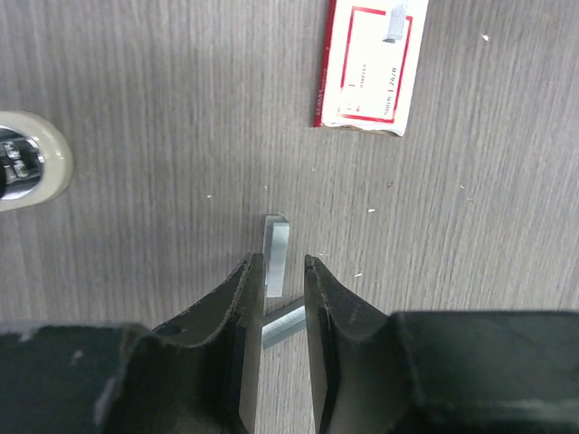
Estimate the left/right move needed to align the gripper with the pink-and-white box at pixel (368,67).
right by 3.6 centimeters

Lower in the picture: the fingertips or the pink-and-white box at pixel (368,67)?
the fingertips

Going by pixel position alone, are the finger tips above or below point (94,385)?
above

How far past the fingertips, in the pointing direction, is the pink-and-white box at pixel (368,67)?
5.9 centimeters

